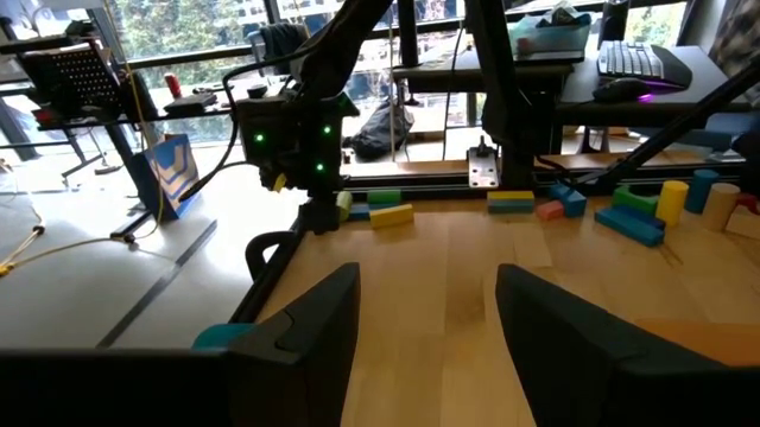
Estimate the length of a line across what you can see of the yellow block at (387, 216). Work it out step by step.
Physical span ≈ 6.9 cm
Endpoints: (371, 219), (412, 212)
Span in pixels = √((412 − 371)² + (219 − 212)²) = 42 px
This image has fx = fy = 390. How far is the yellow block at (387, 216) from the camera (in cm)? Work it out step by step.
Depth = focal length × physical span ÷ span in pixels = 390 × 6.9 ÷ 42 = 64.1 cm
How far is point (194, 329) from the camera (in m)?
1.755
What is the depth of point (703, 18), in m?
2.332
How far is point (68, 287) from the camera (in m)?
2.137
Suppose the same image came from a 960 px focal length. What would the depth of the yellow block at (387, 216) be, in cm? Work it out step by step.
Depth = focal length × physical span ÷ span in pixels = 960 × 6.9 ÷ 42 = 157.7 cm
